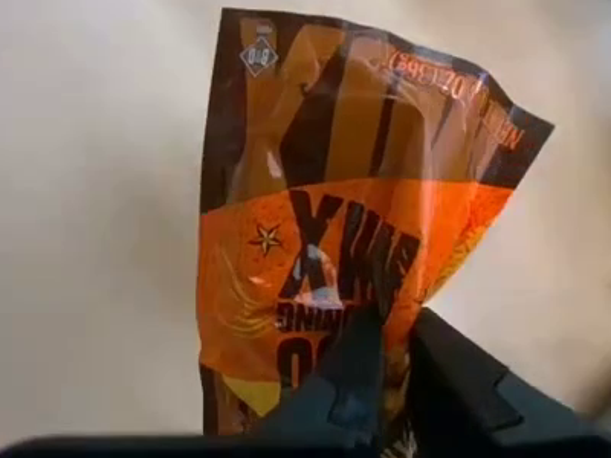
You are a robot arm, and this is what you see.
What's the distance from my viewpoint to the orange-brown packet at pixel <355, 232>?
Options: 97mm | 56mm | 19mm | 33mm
97mm
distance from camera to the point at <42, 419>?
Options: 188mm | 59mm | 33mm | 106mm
188mm
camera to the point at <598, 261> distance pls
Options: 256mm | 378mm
256mm
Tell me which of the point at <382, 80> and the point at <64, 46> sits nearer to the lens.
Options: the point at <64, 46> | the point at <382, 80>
the point at <382, 80>
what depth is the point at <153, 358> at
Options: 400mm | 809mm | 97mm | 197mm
197mm
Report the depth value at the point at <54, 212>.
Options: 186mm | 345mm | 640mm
186mm
